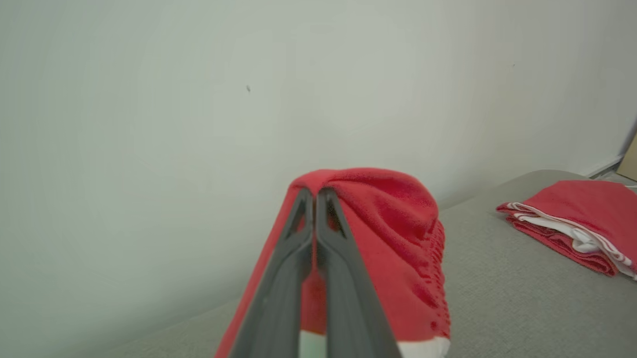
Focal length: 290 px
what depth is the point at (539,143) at 76.6 centimetres or so.
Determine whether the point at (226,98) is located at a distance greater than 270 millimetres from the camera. yes
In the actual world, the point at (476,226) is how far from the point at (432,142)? Close to 19.3 centimetres.
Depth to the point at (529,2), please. Depth: 53.9 centimetres.
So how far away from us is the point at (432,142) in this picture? 58.7 centimetres.
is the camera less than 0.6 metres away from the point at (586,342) yes
